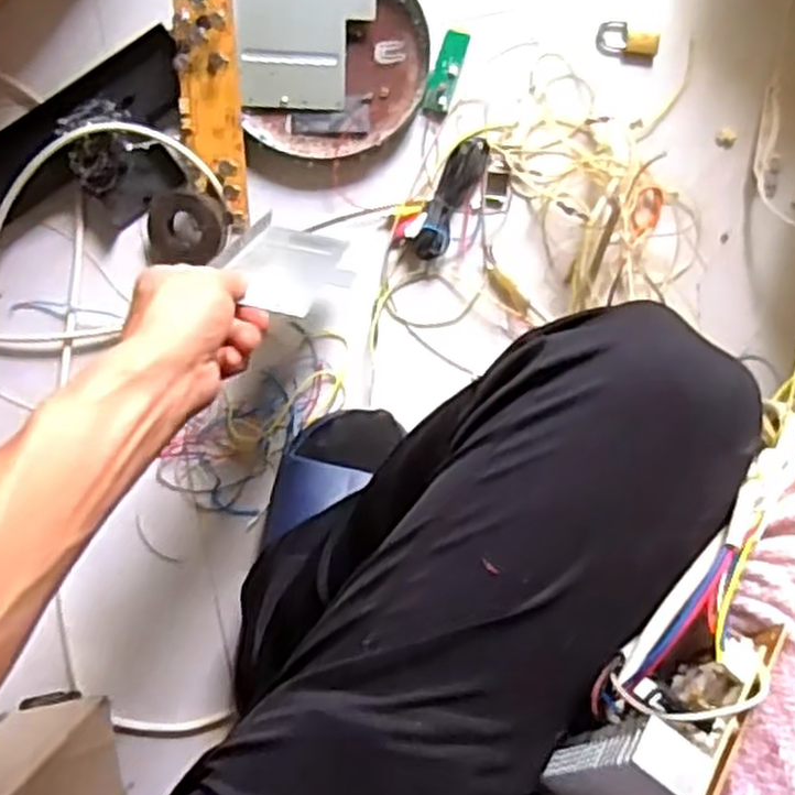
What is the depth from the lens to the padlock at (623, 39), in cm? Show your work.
Edges: (596, 36), (659, 47)
True size parallel to the image plane ≈ 6.2 cm
Size in pixels = √((659 − 596)² + (47 − 36)²) = 64 px
Focal length ≈ 840 px
Distance = focal length × true size ÷ size in pixels = 840 × 6.2 ÷ 64 = 81.4 cm
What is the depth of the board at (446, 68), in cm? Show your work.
Edges: (459, 29), (432, 116)
True size parallel to the image plane ≈ 8.5 cm
Size in pixels = √((459 − 432)² + (116 − 29)²) = 91 px
Distance = focal length × true size ÷ size in pixels = 840 × 8.5 ÷ 91 = 78.5 cm
